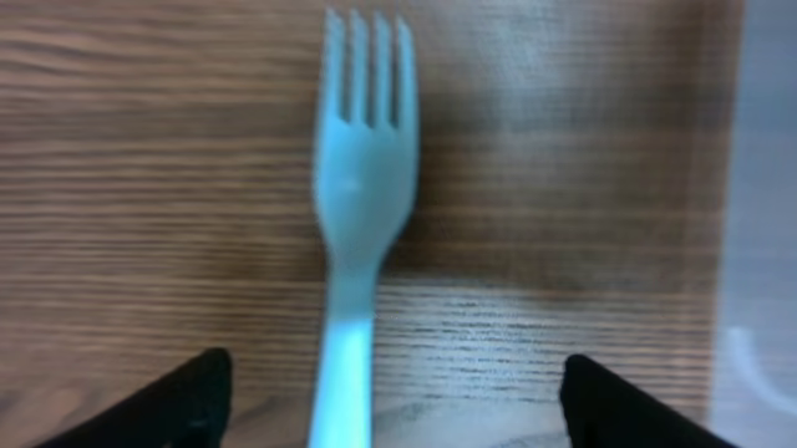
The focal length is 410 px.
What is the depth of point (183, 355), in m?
0.130
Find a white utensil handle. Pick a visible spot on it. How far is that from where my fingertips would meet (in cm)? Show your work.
Where the fingertips would meet: at (396, 368), depth ≈ 9.5 cm
White utensil handle: at (341, 410), depth ≈ 12.0 cm
Forward = object depth - fingertip depth = 12.0 - 9.5 = 2.5 cm
Right of the fingertips ≈ -1.7 cm
Down from the fingertips ≈ 2.1 cm
Total distance = √(forward² + right² + down²) = √(2.5² + (-1.7)² + 2.1²) = 3.7 cm
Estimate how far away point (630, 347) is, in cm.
11.5
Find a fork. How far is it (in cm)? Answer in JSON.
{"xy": [366, 142], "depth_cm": 10.2}
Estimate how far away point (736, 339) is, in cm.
11.1
